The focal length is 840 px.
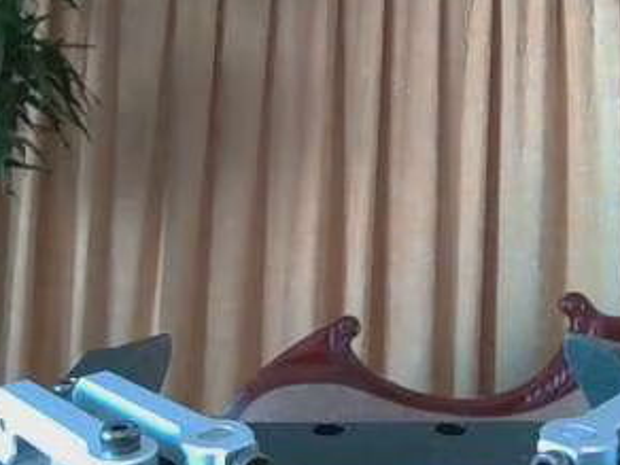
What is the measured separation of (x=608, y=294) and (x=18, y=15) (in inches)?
71.62

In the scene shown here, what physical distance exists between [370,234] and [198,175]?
0.57 m

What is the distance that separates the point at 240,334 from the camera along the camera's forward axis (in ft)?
8.65

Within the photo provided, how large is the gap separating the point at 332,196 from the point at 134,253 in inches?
25.41

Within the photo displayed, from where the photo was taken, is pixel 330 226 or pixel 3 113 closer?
pixel 3 113

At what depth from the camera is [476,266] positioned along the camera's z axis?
257.8cm

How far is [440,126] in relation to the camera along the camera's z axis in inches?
102.40

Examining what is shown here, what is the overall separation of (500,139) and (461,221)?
28.7cm

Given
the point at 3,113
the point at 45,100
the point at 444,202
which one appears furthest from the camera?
the point at 444,202

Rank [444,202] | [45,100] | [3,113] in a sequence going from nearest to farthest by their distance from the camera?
[3,113] < [45,100] < [444,202]

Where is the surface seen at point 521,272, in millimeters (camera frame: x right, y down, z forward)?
(645, 121, 2559)

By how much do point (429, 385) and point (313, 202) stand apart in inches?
25.70

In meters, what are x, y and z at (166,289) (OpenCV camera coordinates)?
(-0.448, 0.176, 2.655)

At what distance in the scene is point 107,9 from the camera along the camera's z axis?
2651 mm

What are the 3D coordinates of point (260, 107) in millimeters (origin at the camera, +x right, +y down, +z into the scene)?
(-158, -398, 2635)

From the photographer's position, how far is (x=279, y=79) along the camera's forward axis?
2.63 m

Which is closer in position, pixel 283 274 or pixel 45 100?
pixel 45 100

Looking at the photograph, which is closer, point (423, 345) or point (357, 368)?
point (357, 368)

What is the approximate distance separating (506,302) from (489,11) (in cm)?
91.3

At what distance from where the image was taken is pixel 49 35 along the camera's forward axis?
259.3 cm

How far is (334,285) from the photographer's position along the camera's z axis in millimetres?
2620

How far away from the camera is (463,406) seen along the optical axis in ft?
6.74

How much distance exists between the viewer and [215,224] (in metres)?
2.65
